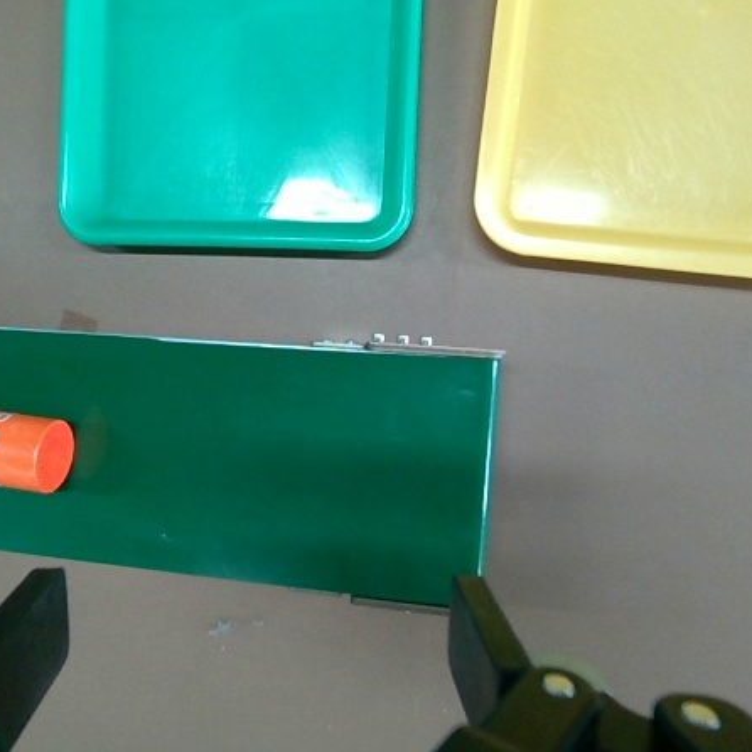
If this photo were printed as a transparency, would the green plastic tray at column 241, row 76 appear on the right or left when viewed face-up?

left

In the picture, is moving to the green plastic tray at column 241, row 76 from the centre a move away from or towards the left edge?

towards

